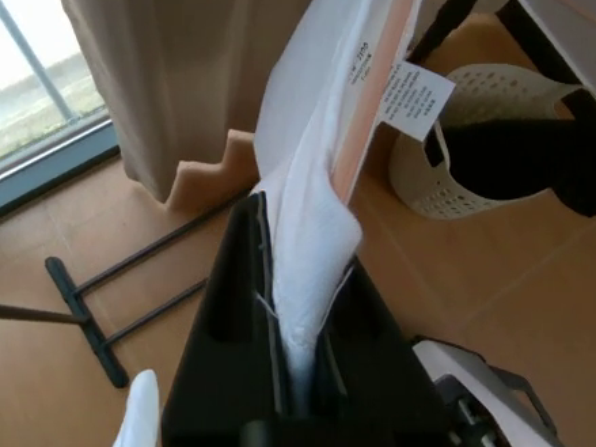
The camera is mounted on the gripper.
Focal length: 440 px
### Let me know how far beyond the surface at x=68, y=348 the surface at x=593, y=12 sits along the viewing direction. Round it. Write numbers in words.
thirty-seven centimetres

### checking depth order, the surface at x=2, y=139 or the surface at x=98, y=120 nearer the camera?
the surface at x=2, y=139

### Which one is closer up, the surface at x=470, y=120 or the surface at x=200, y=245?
the surface at x=200, y=245

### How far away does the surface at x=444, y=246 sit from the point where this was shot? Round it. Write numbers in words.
one hundred forty-three centimetres

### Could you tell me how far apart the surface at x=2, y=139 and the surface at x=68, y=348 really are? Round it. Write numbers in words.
fifty-eight centimetres

